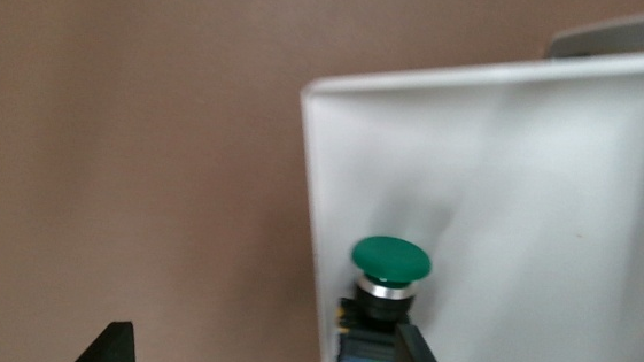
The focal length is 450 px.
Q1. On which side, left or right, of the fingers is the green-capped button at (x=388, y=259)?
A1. right

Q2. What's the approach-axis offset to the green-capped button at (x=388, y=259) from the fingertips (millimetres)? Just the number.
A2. 42

